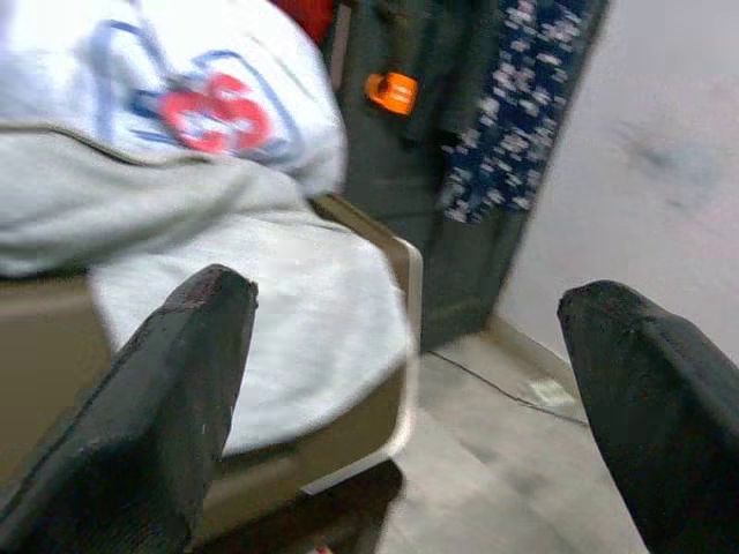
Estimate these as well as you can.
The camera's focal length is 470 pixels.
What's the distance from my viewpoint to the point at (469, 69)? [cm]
That's 86.0 cm.
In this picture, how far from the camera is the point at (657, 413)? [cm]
Roughly 7.0 cm.
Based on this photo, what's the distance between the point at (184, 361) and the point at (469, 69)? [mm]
I'd say 910 mm.
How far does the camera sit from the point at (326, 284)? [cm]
Roughly 30.9 cm from the viewpoint.
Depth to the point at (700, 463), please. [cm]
Roughly 6.2 cm from the viewpoint.
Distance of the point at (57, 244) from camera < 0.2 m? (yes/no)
No.
